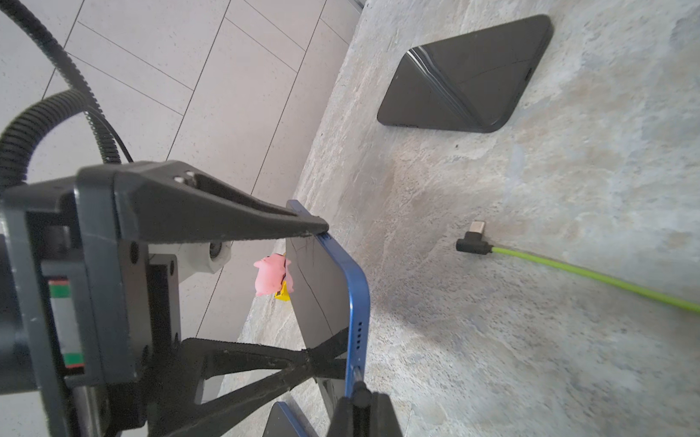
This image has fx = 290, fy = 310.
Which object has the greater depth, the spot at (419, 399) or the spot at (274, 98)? It would be the spot at (274, 98).
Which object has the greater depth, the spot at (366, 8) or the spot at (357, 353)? It would be the spot at (366, 8).
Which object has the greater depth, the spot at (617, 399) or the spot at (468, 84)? It would be the spot at (468, 84).
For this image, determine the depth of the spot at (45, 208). That's 9.2 centimetres.
